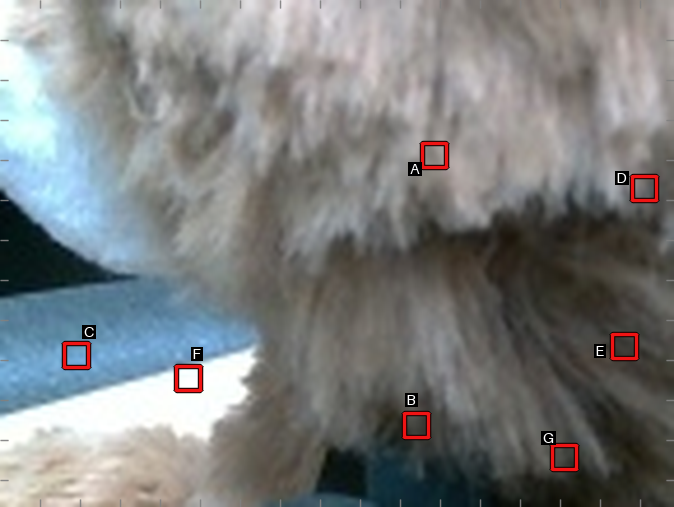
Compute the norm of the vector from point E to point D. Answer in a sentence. I get 1.2 cm.
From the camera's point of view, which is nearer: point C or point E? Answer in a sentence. Point E is closer to the camera.
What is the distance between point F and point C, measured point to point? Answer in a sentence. It's about 121.2 cm.
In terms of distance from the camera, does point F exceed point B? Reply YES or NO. YES
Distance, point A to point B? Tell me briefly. 2.1 cm
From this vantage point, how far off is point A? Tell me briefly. Estimated at 6.1 cm.
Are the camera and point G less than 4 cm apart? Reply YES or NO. NO
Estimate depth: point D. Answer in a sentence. It's 5.8 cm away.
